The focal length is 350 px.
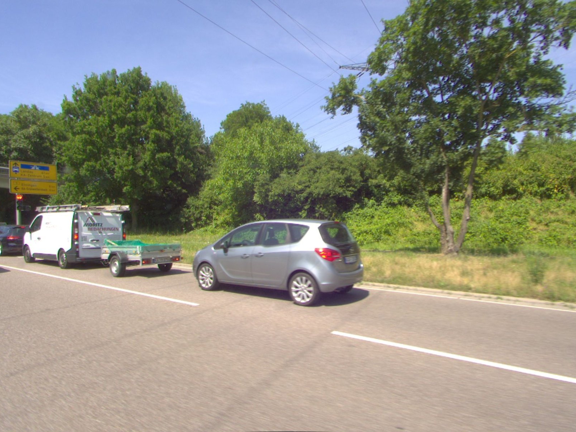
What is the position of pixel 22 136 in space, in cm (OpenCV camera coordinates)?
(-2908, -840, 3883)

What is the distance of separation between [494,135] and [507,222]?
8.68 m

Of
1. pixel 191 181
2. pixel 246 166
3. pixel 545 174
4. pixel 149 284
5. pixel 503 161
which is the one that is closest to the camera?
pixel 149 284

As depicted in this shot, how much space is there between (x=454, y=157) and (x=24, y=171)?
97.1ft

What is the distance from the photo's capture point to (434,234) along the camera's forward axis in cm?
1665

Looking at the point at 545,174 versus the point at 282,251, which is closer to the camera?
the point at 282,251

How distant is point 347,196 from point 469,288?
1409cm

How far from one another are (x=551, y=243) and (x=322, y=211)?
11.0 m

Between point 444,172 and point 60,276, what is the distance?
11462mm

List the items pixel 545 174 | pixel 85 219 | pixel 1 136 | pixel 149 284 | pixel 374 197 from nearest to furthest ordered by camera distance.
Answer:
pixel 149 284
pixel 85 219
pixel 545 174
pixel 374 197
pixel 1 136

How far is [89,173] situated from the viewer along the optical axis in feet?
94.9

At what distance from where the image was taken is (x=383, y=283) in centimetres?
890

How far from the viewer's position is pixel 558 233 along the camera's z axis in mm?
14636

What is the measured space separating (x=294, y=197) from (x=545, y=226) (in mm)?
12662

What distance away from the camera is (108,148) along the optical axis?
28729 millimetres

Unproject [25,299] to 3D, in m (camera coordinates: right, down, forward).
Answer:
(-5.18, 1.59, 6.93)

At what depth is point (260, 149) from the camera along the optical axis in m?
23.8

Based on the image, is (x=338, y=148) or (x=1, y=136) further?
(x=1, y=136)

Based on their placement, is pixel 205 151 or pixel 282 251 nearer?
pixel 282 251

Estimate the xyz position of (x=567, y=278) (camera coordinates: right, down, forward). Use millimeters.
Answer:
(6099, 1306, 7690)

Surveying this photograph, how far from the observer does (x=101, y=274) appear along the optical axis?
1051 centimetres

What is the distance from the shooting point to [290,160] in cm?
2362

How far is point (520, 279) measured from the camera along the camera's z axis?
26.1ft
